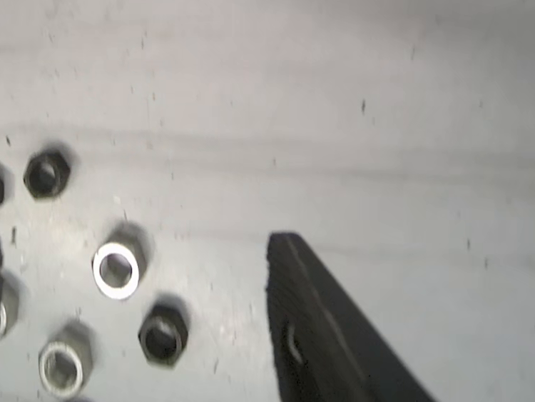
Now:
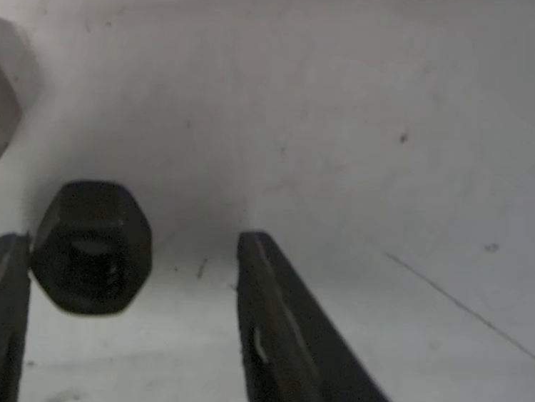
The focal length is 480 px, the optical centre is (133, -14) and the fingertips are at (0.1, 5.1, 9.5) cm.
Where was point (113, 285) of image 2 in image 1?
[176, 355]
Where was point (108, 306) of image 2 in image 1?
[168, 361]
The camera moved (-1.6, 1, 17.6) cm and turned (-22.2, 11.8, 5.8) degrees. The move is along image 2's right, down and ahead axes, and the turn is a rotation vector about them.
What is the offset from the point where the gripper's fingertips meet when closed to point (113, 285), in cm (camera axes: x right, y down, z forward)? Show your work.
Match in image 1: (176, 355)
Lens distortion: small, but non-square pixels can throw off triangulation
Depth: about 9.0 cm
Right of the camera: about -0.4 cm
Down from the camera: about 5.2 cm
From the fingertips = (right, down, depth) - fingertips = (-0.4, 5.2, 9.0) - (0.1, 5.1, 9.5) = (-0.5, 0.1, -0.5) cm
If I closed now, would that point be between the fingertips? yes
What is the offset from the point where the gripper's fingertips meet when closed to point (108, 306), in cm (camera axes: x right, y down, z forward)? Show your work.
Match in image 1: (168, 361)
Lens distortion: small, but non-square pixels can throw off triangulation
Depth: about 8.9 cm
Right of the camera: about -0.5 cm
Down from the camera: about 5.6 cm
From the fingertips = (right, down, depth) - fingertips = (-0.5, 5.6, 8.9) - (0.1, 5.1, 9.5) = (-0.6, 0.5, -0.6) cm
If I closed now, would that point be between the fingertips? yes
